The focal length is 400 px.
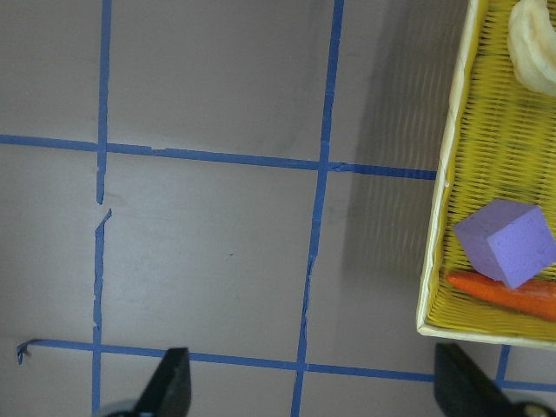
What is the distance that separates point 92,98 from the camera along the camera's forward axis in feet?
1.43

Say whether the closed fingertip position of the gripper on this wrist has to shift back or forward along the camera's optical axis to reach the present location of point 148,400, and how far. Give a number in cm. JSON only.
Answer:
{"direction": "back", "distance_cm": 4.9}

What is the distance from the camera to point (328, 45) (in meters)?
0.42

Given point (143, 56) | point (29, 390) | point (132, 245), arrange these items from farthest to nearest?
point (29, 390)
point (132, 245)
point (143, 56)

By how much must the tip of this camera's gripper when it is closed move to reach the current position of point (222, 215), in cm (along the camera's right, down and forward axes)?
(-7.5, -5.1, 29.1)

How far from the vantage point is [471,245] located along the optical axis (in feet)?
1.35

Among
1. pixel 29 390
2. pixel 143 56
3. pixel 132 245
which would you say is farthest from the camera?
pixel 29 390

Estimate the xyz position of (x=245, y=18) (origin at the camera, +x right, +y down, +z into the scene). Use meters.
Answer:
(-0.035, -0.199, 0.419)

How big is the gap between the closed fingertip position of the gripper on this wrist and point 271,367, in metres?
0.34

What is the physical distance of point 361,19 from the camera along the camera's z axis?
41.7 cm

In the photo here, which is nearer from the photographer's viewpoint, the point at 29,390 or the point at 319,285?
the point at 319,285

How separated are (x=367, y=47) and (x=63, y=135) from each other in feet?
1.12

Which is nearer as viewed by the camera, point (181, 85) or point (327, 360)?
point (181, 85)

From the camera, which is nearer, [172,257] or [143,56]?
[143,56]

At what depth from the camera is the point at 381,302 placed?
1.522ft

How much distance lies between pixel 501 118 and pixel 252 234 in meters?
0.29

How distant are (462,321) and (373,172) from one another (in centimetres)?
17.7

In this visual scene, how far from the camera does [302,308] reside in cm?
46.7

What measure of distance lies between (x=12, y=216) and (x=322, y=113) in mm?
369

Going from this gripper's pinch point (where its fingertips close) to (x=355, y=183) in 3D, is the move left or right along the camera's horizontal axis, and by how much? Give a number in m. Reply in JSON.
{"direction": "right", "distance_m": 0.072}

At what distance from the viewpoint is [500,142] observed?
428 mm

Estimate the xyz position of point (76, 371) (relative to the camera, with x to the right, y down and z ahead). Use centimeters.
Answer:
(-24.5, 19.5, 48.6)

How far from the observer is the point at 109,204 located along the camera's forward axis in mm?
453

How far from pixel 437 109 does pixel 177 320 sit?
37.4 cm

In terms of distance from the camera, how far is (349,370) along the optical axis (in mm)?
478

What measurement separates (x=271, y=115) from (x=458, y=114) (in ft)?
0.61

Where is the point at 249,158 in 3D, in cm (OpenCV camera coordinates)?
(-3.2, -5.6, 44.1)
